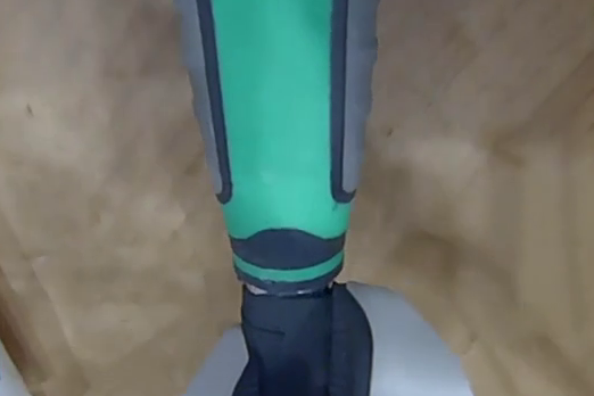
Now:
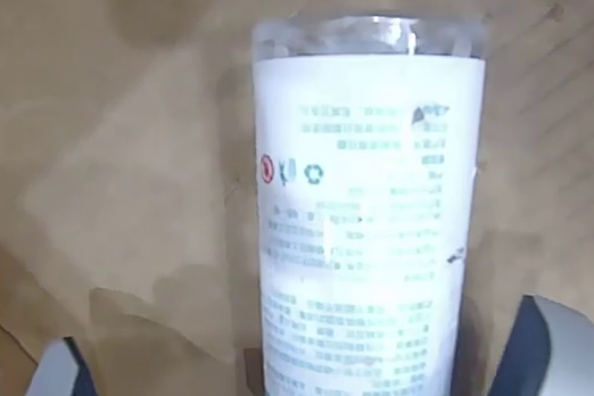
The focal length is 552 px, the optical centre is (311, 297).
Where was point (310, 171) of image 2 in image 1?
moved
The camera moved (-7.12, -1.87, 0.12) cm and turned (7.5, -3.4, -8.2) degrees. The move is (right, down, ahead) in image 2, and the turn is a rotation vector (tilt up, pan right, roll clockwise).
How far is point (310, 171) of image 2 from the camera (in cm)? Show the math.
Match in image 1: it moved, so can't triangulate
Depth ≈ 9.1 cm
